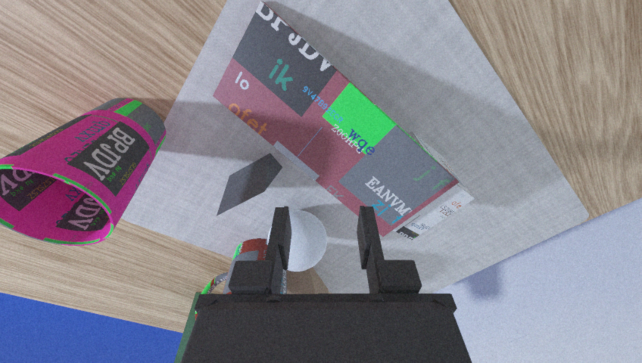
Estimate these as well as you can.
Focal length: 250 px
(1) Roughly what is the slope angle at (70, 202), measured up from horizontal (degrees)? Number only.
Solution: 86
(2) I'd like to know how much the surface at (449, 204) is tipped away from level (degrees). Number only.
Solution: 0
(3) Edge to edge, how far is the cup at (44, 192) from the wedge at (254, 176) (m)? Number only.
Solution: 0.058
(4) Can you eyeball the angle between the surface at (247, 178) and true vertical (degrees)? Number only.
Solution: 0
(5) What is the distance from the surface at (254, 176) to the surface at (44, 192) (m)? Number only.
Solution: 0.133
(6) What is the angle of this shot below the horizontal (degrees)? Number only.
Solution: 49
